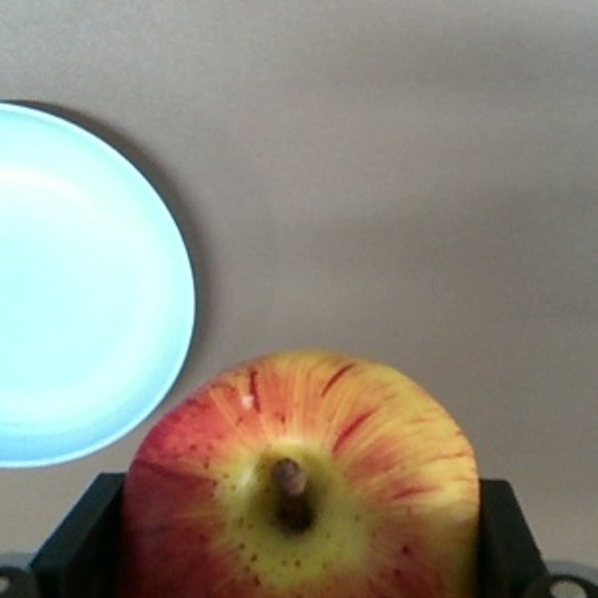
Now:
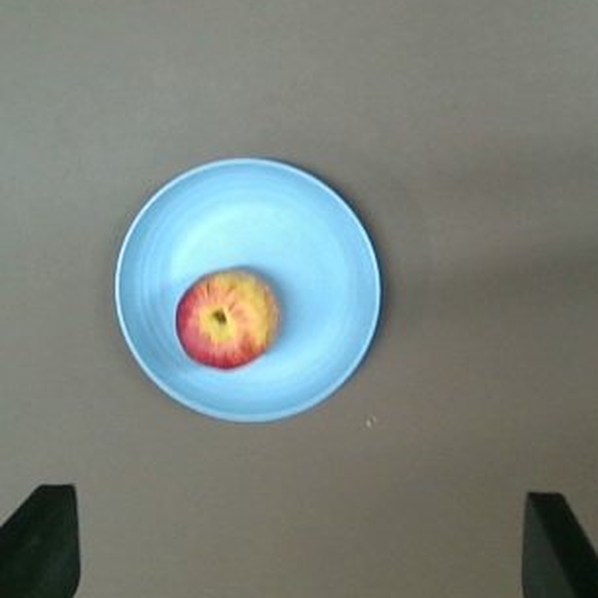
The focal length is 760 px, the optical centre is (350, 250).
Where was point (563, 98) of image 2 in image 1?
[500, 92]
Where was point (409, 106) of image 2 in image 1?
[280, 63]
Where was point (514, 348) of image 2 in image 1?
hidden
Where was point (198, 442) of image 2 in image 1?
out of view
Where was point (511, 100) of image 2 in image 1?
[427, 81]
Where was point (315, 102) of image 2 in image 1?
[141, 31]
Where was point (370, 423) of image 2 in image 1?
hidden
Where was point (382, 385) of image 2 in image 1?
hidden
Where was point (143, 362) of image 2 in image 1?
out of view
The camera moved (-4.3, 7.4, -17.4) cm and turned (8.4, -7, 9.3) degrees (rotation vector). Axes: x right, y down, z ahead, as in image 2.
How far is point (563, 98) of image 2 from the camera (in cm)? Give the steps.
Match in image 1: (500, 92)
Lens distortion: small
With the camera's turn undone = (500, 92) rotated by (-8.4, 7, -9.3) degrees = (576, 173)
Parallax in y = 173 − 98 = 75 px
Pixels from centre = 173 − 250 = -77 px
Depth = (focal length × move down − pixels from centre × move ahead) / parallax = (760 × 7.4 − (-77) × (-17.4)) / 75 = (5624 − 1339.8) / 75 = 4284.2 / 75 = 57.1 cm
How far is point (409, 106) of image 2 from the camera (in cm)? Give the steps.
Match in image 1: (280, 63)
Lens distortion: small
With the camera's turn undone = (280, 63) rotated by (-8.4, 7, -9.3) degrees = (354, 184)
Parallax in y = 184 − 106 = 78 px
Pixels from centre = 184 − 250 = -66 px
Depth = (focal length × move down − pixels from centre × move ahead) / parallax = (760 × 7.4 − (-66) × (-17.4)) / 78 = (5624 − 1148.4) / 78 = 4475.6 / 78 = 57.4 cm
